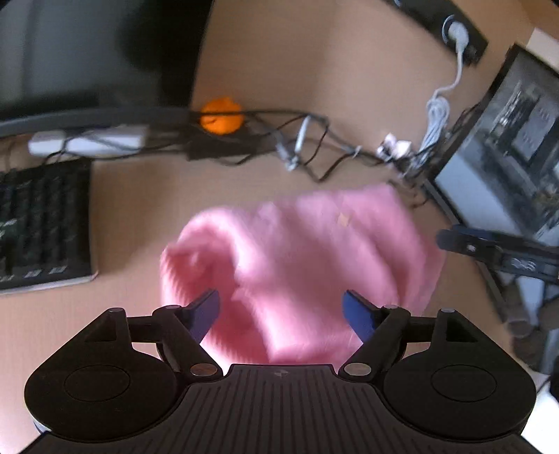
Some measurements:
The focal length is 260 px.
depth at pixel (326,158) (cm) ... 43.0
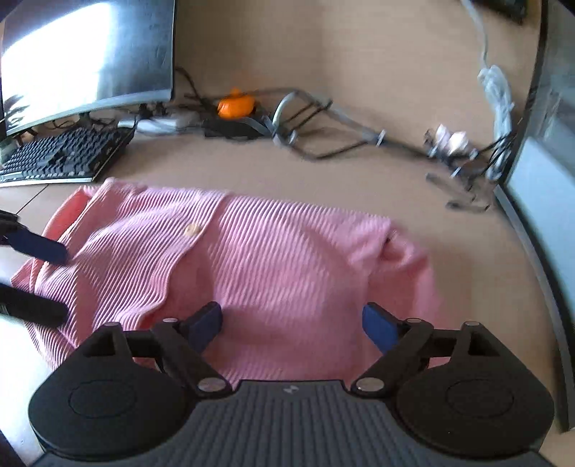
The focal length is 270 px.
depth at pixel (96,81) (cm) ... 30.4
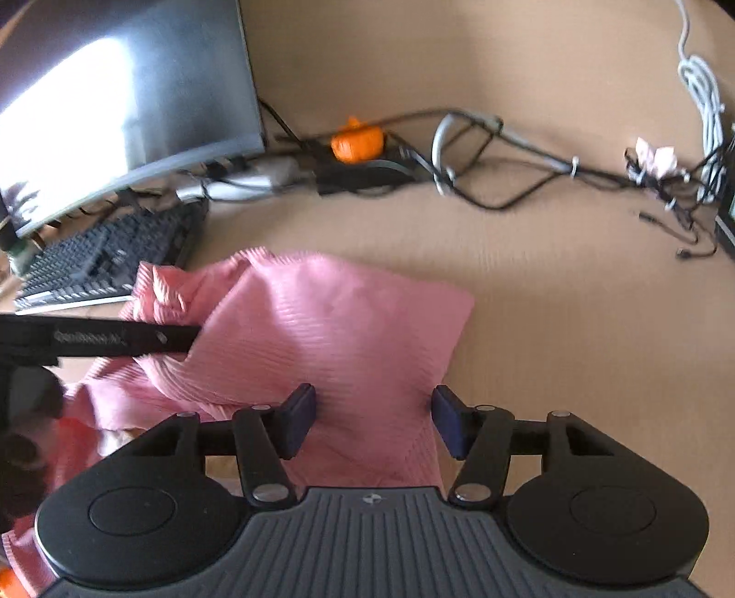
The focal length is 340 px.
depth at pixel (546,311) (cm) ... 22.0
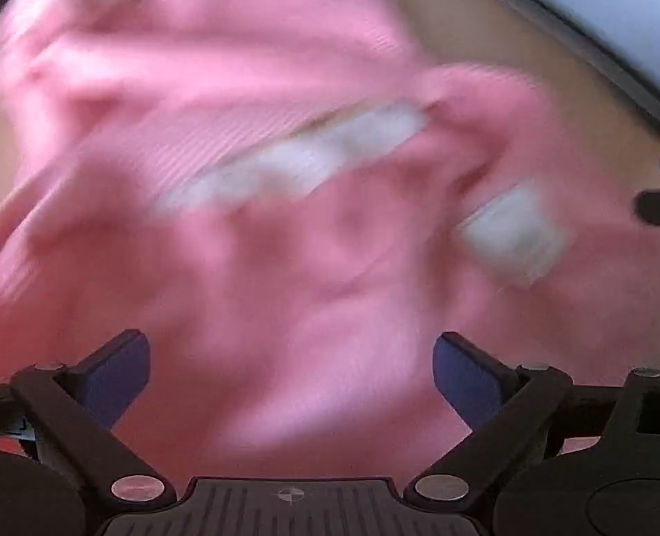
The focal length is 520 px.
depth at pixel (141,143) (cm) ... 19.4
